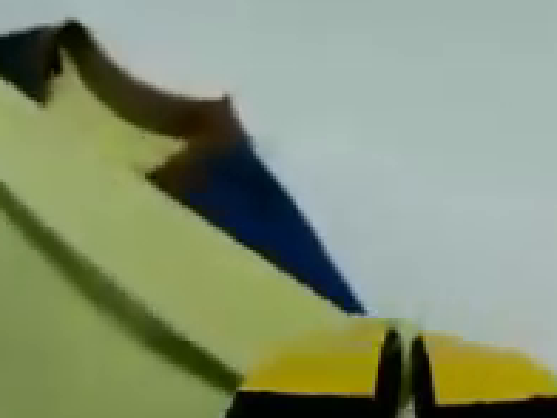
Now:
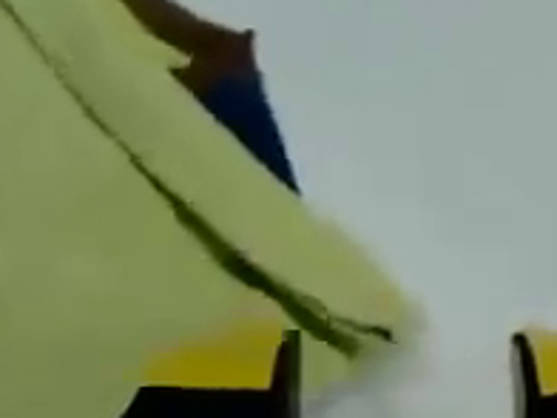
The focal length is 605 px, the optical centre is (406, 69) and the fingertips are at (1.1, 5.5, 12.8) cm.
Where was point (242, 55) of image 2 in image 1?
[227, 122]
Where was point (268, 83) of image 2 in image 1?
[260, 140]
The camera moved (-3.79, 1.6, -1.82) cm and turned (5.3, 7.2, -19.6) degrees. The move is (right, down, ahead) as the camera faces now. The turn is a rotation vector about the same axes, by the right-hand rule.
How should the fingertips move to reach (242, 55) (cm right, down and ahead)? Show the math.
In image 1: (227, 122)
Lens distortion: small
Without the rotation = (227, 122) rotated by (-5.3, -7.2, 19.6) degrees = (122, 101)
Disparity in x = 122 − 242 = -120 px
Pixels from centre = 122 − 406 = -284 px
Depth = (focal length × move right − pixels from centre × move ahead) / disparity = (605 × (-3.79) − (-284) × (-1.82)) / (-120) = (-2292.95 − 516.88) / (-120) = -2809.83 / (-120) = 23.4 cm
Right of the camera ≈ -6.5 cm
Down from the camera ≈ -0.5 cm
From the fingertips = (right, down, depth) − fingertips = (-6.5, -0.5, 23.4) − (1.1, 5.5, 12.8) = (-7.6, -6.0, 10.6) cm
Would the fingertips close on that exact spot? no
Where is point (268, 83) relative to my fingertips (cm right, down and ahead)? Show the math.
In image 1: (260, 140)
Lens distortion: small
Without the rotation = (260, 140) rotated by (-5.3, -7.2, 19.6) degrees = (149, 131)
Disparity in x = 149 − 268 = -119 px
Pixels from centre = 149 − 406 = -257 px
Depth = (focal length × move right − pixels from centre × move ahead) / disparity = (605 × (-3.79) − (-257) × (-1.82)) / (-119) = (-2292.95 − 467.74) / (-119) = -2760.69 / (-119) = 23.2 cm
Right of the camera = (x − centre x) × depth / focal length = (268 − 406) × 23.2 / 605 = -5.3 cm
Down from the camera = (y − centre y) × depth / focal length = (83 − 69) × 23.2 / 605 = 0.5 cm
From the fingertips = (right, down, depth) − fingertips = (-5.3, 0.5, 23.2) − (1.1, 5.5, 12.8) = (-6.4, -5.0, 10.4) cm
Would the fingertips close on that exact spot? no
